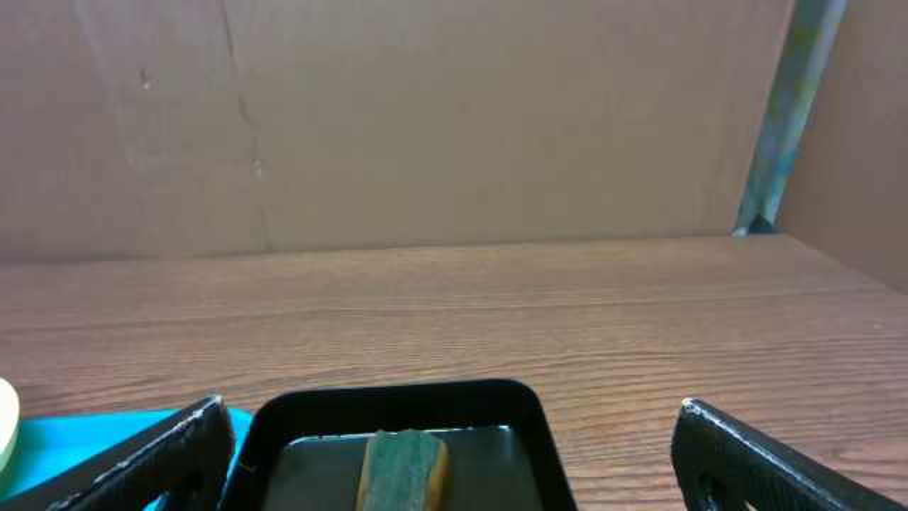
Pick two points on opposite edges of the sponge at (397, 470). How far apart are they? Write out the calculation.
Actual span ≈ 5.1 cm
Endpoints: (363, 470), (447, 470)
Span in pixels = 447 - 363 = 84 px
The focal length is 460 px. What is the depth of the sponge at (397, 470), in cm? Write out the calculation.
Depth = focal length · actual span / span in pixels = 460 · 5.1 / 84 = 27.9 cm
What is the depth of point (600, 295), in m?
0.52
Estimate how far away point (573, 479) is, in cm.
30.0
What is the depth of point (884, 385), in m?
0.38
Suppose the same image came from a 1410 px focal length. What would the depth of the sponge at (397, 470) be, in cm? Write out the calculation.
Depth = focal length · actual span / span in pixels = 1410 · 5.1 / 84 = 85.6 cm
